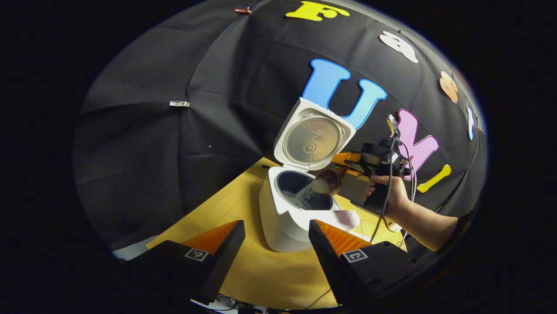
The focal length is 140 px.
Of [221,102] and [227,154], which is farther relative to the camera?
[227,154]

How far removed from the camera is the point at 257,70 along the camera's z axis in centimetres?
48.4

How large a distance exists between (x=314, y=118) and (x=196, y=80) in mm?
538

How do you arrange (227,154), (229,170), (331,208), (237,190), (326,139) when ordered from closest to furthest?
(331,208) < (326,139) < (237,190) < (227,154) < (229,170)

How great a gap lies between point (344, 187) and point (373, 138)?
0.360 metres

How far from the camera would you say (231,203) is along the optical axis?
0.421 m

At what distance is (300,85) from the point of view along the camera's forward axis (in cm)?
47.9

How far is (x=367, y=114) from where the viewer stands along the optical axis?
17.94 inches

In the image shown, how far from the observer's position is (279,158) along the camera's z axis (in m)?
0.465

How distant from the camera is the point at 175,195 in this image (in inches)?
23.28

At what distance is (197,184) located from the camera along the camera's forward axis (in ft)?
2.280

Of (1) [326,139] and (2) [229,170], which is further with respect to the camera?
(2) [229,170]

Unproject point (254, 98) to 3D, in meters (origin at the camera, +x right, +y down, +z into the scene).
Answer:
(-0.109, -0.321, 0.566)

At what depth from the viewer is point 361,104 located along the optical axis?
44.2cm

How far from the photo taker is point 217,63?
43.3cm

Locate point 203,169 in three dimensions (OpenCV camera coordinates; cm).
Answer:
(-41.6, 4.9, 69.5)

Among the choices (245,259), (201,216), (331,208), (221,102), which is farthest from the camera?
(221,102)

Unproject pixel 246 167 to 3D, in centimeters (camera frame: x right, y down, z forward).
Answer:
(-19.7, 3.8, 83.2)

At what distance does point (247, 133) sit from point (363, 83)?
604 millimetres

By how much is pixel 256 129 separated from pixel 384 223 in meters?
1.040

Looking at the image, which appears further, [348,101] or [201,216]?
[348,101]

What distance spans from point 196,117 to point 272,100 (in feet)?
1.175

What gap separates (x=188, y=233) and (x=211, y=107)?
0.584 meters
